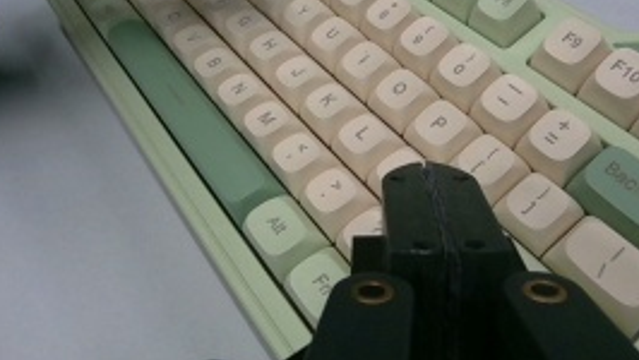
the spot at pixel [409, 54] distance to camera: 170 millimetres.
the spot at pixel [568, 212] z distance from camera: 127 millimetres.
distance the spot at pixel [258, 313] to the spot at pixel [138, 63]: 117 millimetres.
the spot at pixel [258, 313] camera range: 146 millimetres.
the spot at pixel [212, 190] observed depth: 172 millimetres.
